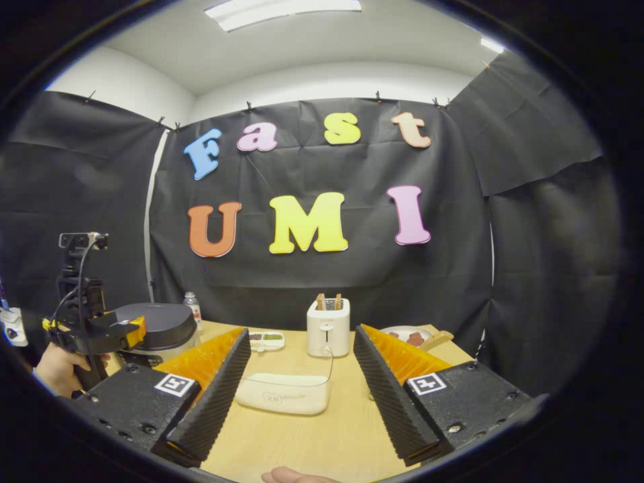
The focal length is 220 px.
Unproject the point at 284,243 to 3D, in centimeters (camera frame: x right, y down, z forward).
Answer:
(-17.0, 0.8, 95.9)

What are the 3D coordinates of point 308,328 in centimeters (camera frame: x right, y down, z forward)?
(-3.2, 28.2, 57.3)

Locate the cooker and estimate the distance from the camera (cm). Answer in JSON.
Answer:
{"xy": [155, 325], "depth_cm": 29.5}

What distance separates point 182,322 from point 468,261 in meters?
1.101

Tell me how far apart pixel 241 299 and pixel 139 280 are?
0.618 meters

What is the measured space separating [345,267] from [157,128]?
152.9 centimetres

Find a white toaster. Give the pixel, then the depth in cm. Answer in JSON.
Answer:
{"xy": [327, 329], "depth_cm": 54.4}

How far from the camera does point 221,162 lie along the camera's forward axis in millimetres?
1007

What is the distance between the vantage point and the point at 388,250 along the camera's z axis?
0.896 meters

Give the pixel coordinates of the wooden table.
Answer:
(337, 430)

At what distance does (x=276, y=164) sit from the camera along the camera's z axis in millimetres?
999

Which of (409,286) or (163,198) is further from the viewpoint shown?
(163,198)

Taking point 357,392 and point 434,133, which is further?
point 434,133

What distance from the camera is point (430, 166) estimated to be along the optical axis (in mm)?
896

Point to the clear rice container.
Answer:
(282, 400)

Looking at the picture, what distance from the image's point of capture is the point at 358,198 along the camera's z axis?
96.0 cm

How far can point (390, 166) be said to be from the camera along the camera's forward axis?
0.945 metres

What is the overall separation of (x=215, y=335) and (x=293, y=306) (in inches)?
14.66

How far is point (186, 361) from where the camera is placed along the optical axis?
8.0 cm

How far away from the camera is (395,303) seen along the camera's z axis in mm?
879

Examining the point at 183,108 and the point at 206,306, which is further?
the point at 183,108
